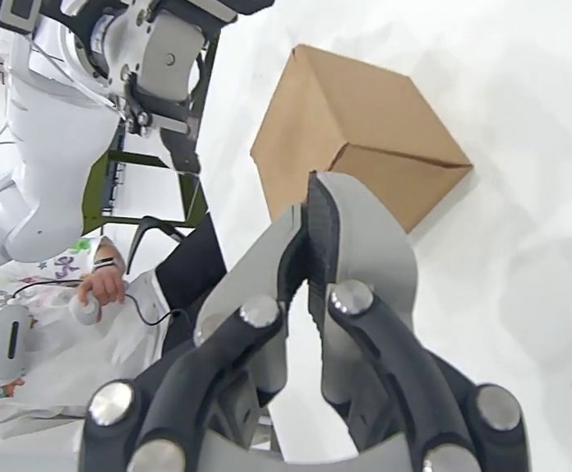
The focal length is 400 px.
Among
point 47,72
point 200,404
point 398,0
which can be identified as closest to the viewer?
point 200,404

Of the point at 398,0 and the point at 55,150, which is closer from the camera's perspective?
the point at 398,0

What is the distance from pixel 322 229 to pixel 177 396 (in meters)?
0.053

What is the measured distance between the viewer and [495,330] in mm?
182

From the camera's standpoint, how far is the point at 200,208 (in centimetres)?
108.1

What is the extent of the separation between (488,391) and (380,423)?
0.022 metres

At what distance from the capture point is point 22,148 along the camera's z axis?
45.4 cm

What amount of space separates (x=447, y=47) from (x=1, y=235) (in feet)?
1.865

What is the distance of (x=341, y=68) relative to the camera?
0.665ft

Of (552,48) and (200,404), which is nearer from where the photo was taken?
(200,404)

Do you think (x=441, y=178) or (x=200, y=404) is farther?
(x=441, y=178)

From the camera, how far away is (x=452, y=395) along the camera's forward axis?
0.067m

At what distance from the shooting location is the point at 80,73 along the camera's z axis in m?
0.332

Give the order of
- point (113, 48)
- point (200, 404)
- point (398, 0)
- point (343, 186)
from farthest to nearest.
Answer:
1. point (113, 48)
2. point (398, 0)
3. point (343, 186)
4. point (200, 404)

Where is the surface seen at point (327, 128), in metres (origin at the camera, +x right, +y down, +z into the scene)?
(0.018, -0.049, 0.175)

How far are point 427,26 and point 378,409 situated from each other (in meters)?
0.222

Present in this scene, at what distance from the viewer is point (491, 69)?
17.9 centimetres

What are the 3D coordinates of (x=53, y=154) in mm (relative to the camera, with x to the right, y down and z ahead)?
(-273, -96, 468)

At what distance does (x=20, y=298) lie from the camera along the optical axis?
2.921 feet

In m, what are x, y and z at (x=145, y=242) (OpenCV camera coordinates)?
(-0.378, 0.014, 1.091)

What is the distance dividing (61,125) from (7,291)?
0.632 metres

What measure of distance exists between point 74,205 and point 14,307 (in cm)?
45.0

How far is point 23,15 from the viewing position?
0.219 m
